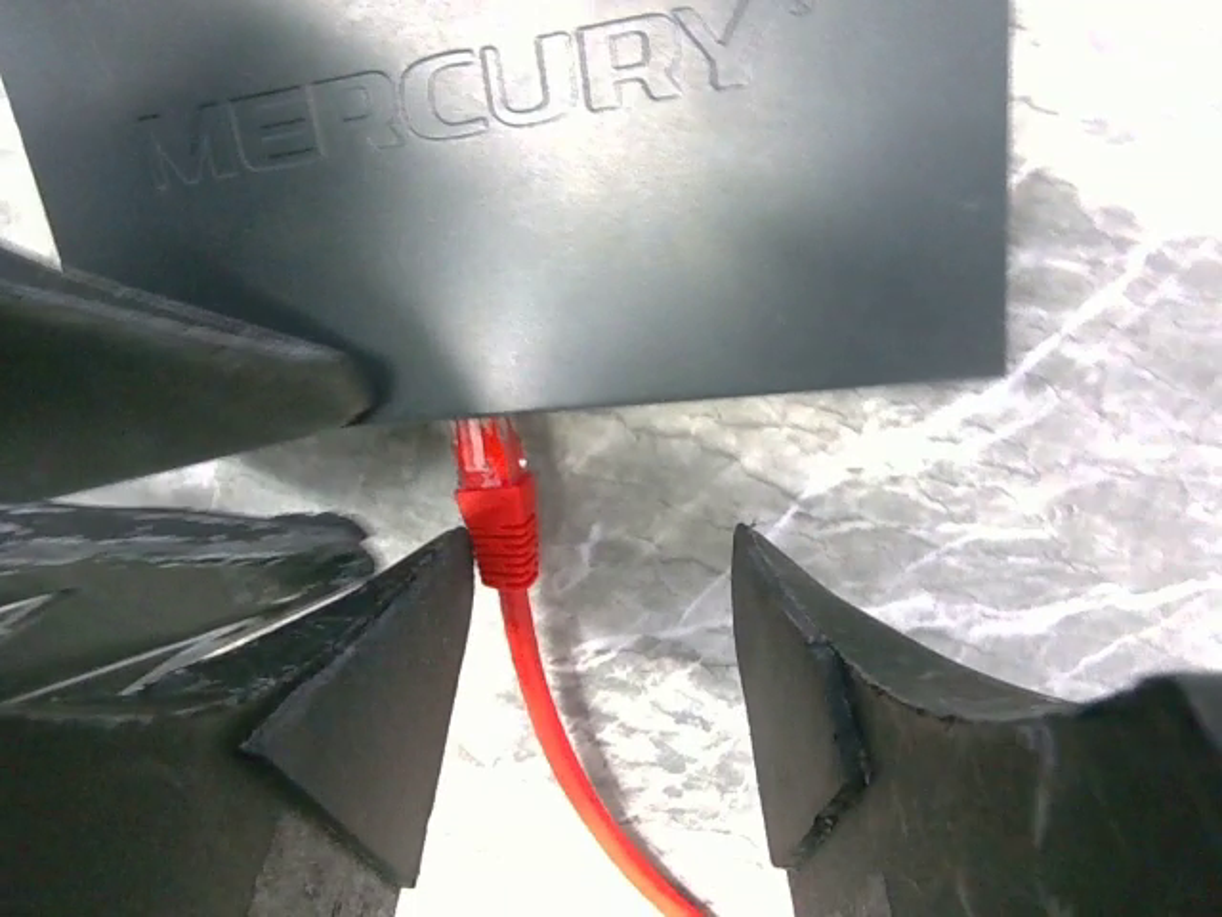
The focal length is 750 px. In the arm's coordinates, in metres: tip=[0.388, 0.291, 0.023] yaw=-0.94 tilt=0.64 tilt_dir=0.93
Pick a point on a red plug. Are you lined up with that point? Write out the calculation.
Red plug: at (489, 478)
Going straight down, the gripper lands at: (608, 533)
Error right in the picture: about -0.018 m
Error up in the picture: about 0.016 m
Picture right, in the arm's axes = (cos(yaw), sin(yaw)) = (cos(-0.94), sin(-0.94)) = (0.590, -0.808)
Picture up, in the arm's axes = (-sin(yaw), cos(yaw)) = (0.808, 0.590)
Move = error right * picture right + error up * picture up = -0.018 * (0.590, -0.808) + 0.016 * (0.808, 0.590) = (0.002, 0.024) m
Goal = tip + move = (0.388, 0.291) + (0.002, 0.024) = (0.390, 0.315) m
Distance to move = sqrt(0.002^2 + 0.024^2) = 0.024 m
Lined up (within 0.02 m)? 0.024 >= 0.02, so no
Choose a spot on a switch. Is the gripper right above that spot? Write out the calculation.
Switch: at (573, 213)
Going straight down, the gripper lands at: (608, 533)
Error right in the picture: about 0.002 m
Error up in the picture: about 0.062 m
Picture right, in the arm's axes = (cos(yaw), sin(yaw)) = (cos(-0.94), sin(-0.94)) = (0.590, -0.808)
Picture up, in the arm's axes = (-sin(yaw), cos(yaw)) = (0.808, 0.590)
Move = error right * picture right + error up * picture up = 0.002 * (0.590, -0.808) + 0.062 * (0.808, 0.590) = (0.051, 0.035) m
Goal = tip + move = (0.388, 0.291) + (0.051, 0.035) = (0.439, 0.326) m
Distance to move = sqrt(0.051^2 + 0.035^2) = 0.062 m
Lined up (within 0.02 m)? 0.062 >= 0.02, so no
